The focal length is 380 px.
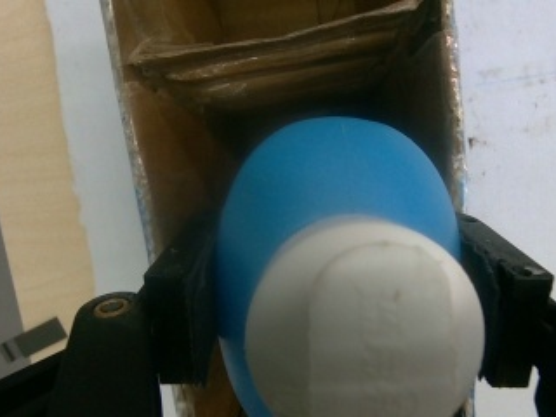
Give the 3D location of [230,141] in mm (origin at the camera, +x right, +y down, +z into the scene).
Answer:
(-29, -40, 230)

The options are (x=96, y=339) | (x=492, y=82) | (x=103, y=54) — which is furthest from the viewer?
(x=103, y=54)

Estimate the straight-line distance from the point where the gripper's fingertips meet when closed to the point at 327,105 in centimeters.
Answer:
15.1

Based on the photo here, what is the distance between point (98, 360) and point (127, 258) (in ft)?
0.88

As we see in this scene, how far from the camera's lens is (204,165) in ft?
0.59

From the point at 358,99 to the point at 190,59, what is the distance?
0.13m

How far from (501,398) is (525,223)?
13.9 centimetres

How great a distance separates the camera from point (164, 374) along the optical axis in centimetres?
7.5

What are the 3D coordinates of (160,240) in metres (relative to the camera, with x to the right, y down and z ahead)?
(-0.040, 0.011, 0.129)

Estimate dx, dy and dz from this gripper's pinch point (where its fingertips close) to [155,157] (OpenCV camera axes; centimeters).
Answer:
(-5.7, -2.6, 2.1)

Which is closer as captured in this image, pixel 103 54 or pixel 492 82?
pixel 492 82

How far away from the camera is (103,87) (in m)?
0.30

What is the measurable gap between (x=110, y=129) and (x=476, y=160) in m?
0.28

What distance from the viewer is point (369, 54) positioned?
0.510 feet

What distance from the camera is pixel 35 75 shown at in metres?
0.32

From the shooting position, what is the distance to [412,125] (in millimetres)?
148

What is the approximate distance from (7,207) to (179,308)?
1.102 feet

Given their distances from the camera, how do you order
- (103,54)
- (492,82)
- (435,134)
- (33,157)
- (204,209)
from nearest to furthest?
(435,134)
(204,209)
(492,82)
(103,54)
(33,157)

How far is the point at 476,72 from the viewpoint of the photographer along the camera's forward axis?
0.27 metres

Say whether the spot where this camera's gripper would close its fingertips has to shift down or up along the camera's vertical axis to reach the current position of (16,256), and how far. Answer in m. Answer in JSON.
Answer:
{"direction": "down", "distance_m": 0.034}

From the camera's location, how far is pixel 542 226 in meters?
0.27

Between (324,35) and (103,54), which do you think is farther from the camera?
(103,54)

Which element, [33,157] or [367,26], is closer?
[367,26]

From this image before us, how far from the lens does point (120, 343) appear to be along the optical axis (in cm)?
6.2

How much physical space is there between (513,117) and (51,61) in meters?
0.36

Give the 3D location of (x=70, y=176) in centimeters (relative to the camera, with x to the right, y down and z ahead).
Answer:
(-17.1, -2.7, 31.7)

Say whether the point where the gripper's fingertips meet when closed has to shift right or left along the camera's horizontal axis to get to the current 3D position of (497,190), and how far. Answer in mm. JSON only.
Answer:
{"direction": "right", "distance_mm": 149}
